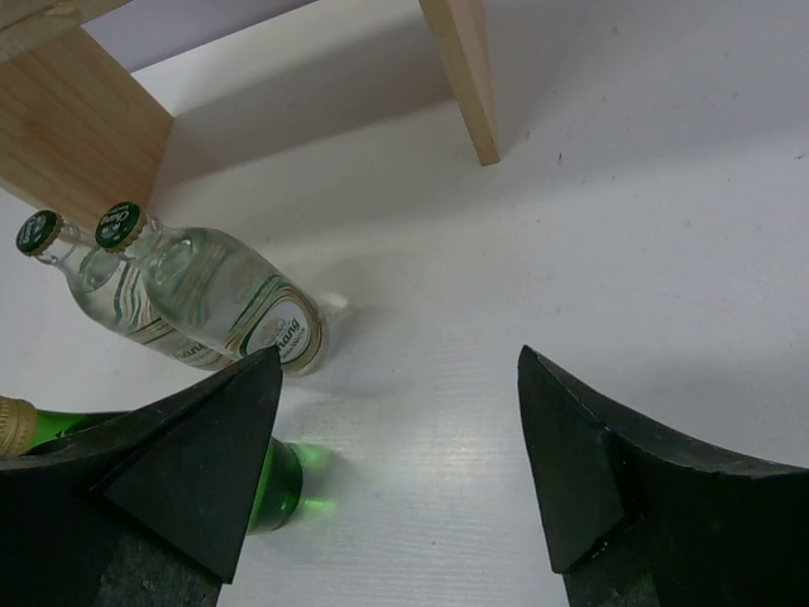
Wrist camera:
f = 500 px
How far are the gripper fingertips from the shelf leg at pixel <460, 76>? (Unit: inches)

9.4

Which side of the fingers is the small green bottle at pixel <272, 488> on, and how far over? (Unit: inches) Use signs: + is right.

-3.2

In gripper-forward terms, how far away is the small green bottle at pixel <272, 488> from the tips? (Unit: inches)

0.8

